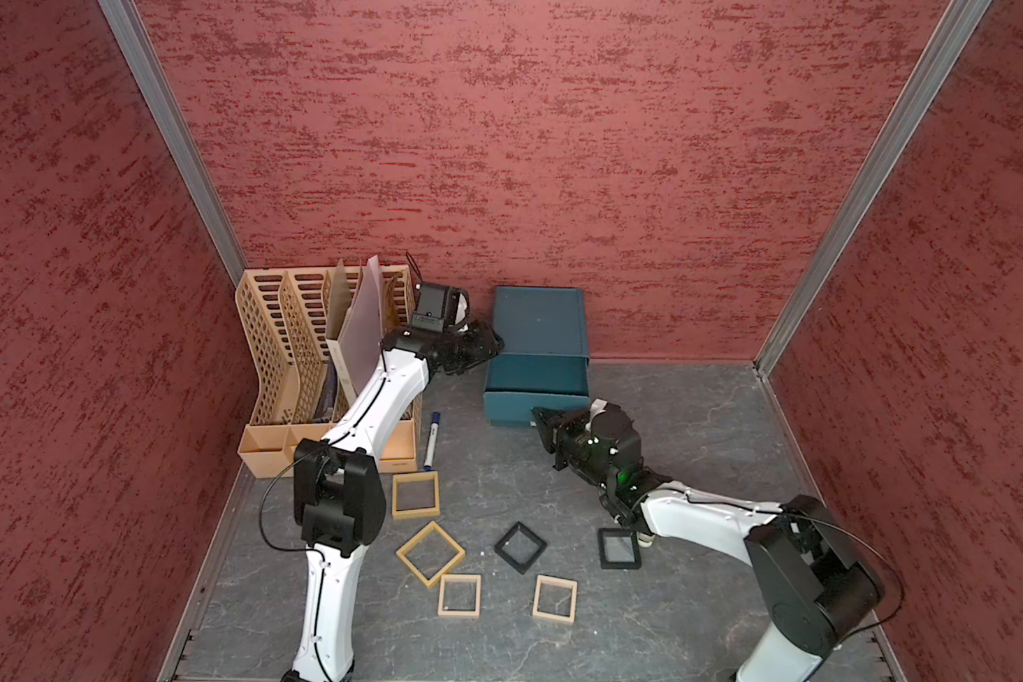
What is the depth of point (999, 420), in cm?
68.7
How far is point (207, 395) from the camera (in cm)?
97.4
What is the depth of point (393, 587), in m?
0.89
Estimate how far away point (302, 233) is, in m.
1.01
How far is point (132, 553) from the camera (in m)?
0.77
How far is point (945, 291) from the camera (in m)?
0.77
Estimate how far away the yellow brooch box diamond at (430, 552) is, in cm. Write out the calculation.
Physical size ≈ 9.8 cm
Edges: (411, 533), (449, 571)
Size in the image = √((449 − 411)² + (571 − 533)²) = 54 px
Focal length ≈ 510 px
Depth = focal length × physical size ÷ size in the image = 510 × 9.8 ÷ 54 = 92.6 cm
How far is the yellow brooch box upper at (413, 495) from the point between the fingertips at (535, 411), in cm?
31.2
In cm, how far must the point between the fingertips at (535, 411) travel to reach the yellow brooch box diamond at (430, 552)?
32.5
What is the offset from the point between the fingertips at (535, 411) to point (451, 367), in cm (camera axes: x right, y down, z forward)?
-14.9, -7.7, 0.7
